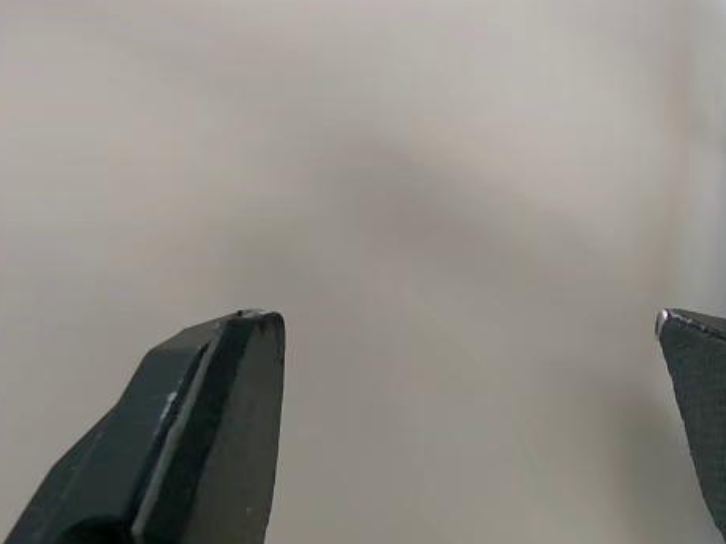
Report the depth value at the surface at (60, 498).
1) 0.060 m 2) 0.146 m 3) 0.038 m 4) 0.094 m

1

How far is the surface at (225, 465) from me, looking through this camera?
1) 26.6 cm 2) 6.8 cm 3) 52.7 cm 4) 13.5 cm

2

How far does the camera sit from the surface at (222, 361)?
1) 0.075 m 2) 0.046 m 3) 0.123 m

1

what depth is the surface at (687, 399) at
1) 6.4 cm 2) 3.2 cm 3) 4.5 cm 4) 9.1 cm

4

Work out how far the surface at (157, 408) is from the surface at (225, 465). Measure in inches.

0.4 in.

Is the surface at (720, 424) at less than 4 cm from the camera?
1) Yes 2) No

2

